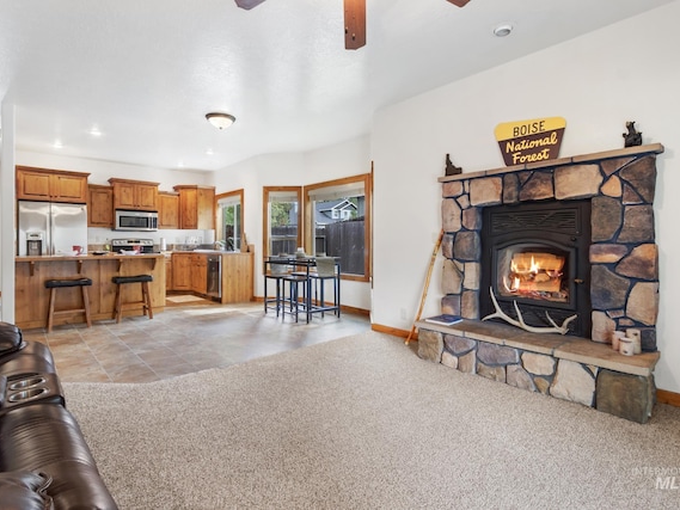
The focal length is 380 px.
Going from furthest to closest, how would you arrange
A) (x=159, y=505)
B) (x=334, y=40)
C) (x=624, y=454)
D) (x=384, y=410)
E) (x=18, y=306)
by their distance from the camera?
(x=18, y=306) → (x=334, y=40) → (x=384, y=410) → (x=624, y=454) → (x=159, y=505)

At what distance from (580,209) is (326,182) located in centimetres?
420

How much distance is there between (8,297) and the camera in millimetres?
4286

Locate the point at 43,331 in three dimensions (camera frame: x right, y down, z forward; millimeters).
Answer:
(-3714, 958, 4708)

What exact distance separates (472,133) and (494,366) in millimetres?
2194

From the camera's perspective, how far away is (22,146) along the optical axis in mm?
6458

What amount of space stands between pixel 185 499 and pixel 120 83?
3.98 m

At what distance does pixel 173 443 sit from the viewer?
2130mm

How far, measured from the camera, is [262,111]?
4.79 meters

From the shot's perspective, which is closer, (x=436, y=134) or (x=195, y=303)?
(x=436, y=134)

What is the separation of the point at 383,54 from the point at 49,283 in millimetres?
4733

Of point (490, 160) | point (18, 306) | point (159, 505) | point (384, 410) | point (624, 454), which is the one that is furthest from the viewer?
point (18, 306)

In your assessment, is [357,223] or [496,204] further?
[357,223]

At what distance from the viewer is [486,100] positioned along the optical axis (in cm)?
362

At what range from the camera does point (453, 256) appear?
3.81 meters

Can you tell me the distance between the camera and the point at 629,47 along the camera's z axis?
2.83 metres

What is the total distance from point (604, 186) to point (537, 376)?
59.3 inches

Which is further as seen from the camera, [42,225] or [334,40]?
[42,225]

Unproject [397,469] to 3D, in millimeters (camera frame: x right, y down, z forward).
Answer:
(284, 1069, 1887)

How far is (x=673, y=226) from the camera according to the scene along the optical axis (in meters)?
2.68

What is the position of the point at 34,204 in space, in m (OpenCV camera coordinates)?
(-5.26, -0.86, 6.46)

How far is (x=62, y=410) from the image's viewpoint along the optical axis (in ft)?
4.71

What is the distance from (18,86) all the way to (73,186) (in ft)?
10.9
